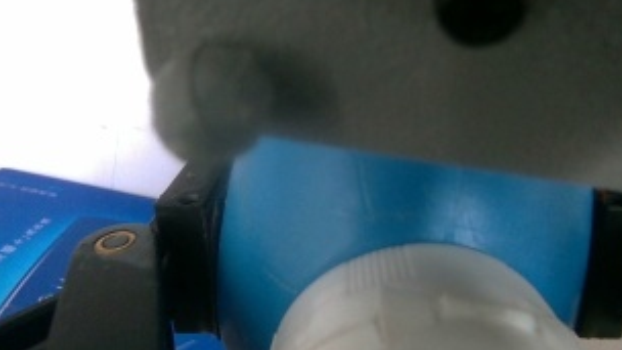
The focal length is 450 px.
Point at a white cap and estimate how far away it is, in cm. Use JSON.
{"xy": [422, 305], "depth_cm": 5.4}
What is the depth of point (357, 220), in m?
0.07
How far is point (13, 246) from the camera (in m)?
0.26
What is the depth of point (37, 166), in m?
0.35
